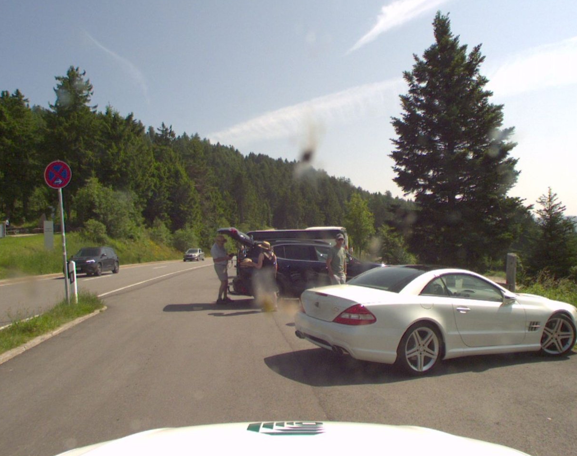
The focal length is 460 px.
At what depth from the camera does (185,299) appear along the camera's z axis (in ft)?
41.6

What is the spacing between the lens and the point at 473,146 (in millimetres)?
19471

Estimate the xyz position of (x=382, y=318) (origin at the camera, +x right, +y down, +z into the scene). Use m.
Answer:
(1.10, 1.06, 5.46)

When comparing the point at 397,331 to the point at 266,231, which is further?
the point at 266,231

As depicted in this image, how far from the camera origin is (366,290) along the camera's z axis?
591cm

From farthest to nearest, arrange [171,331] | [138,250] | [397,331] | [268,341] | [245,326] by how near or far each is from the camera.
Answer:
[138,250] → [245,326] → [171,331] → [268,341] → [397,331]

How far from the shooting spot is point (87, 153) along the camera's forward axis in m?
56.3

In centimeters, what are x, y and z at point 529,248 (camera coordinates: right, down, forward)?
(1464, 126, 2842)

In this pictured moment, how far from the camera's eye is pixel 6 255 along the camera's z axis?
103 feet

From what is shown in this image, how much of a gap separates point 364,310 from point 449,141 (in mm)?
15961

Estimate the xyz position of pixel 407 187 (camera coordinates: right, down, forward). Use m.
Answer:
(5.38, -1.79, 21.30)

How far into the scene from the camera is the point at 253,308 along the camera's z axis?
11088 mm

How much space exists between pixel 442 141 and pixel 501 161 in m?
2.46

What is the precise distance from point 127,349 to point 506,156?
1678cm

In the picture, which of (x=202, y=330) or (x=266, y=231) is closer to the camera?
(x=202, y=330)

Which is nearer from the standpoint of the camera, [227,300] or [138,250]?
[227,300]

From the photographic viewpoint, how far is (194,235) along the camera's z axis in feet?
241

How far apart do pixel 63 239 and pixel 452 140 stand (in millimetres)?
35387

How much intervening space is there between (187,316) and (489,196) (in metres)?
13.3

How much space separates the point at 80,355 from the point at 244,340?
2411mm

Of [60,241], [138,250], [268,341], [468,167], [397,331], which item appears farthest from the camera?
[138,250]

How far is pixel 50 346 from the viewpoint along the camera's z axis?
23.1 feet

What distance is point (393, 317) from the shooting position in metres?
5.53
